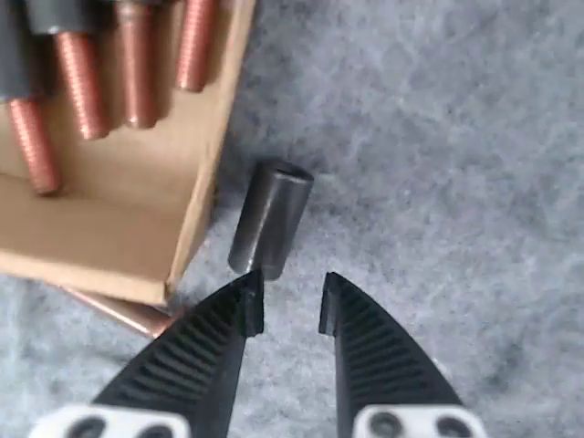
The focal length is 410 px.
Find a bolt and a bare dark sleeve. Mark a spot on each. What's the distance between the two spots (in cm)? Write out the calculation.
Bolt: at (129, 313), depth ≈ 14.4 cm
Bare dark sleeve: at (271, 220), depth ≈ 12.8 cm
Gap across the image ≈ 6.0 cm
Depth gap = 14.4 - 12.8 = 1.6 cm
Straight-line distance = √(gap across the image² + depth gap²) = √(6.0² + 1.6²) = 6.2 cm
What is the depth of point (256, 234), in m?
0.130
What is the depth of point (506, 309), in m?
0.145
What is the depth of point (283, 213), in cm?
12.8
